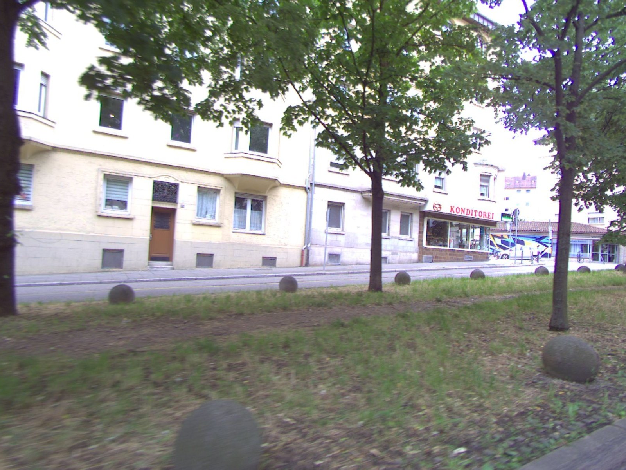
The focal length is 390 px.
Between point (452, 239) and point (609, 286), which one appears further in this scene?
point (452, 239)

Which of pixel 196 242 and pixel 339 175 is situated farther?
pixel 339 175

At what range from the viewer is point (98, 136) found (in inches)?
618

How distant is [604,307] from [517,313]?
2.26 m

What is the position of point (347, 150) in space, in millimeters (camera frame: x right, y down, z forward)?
(886, -2082, 9913)

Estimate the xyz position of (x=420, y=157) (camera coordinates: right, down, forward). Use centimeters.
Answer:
(240, -165, 858)

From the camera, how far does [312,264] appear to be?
19999 mm

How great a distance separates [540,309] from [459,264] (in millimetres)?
16897

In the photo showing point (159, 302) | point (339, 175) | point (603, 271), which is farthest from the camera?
point (339, 175)

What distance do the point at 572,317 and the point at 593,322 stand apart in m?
0.42

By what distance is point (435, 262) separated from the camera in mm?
23462

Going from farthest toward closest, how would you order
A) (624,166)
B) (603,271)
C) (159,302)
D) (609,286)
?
1. (603,271)
2. (609,286)
3. (624,166)
4. (159,302)

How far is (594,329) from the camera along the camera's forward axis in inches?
231

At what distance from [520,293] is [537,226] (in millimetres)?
41941

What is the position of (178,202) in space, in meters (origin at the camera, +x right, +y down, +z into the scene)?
(-6.03, -1.41, 17.24)

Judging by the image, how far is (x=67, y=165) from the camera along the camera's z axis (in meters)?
15.1

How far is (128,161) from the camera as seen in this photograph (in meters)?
16.3

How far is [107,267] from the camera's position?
51.9 feet

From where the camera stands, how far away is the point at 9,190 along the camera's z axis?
6.17 m

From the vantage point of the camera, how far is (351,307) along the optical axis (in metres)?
7.52

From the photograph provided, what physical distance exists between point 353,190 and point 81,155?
44.4 feet

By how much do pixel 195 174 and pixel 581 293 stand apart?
15.1 meters

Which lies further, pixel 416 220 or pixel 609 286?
pixel 416 220
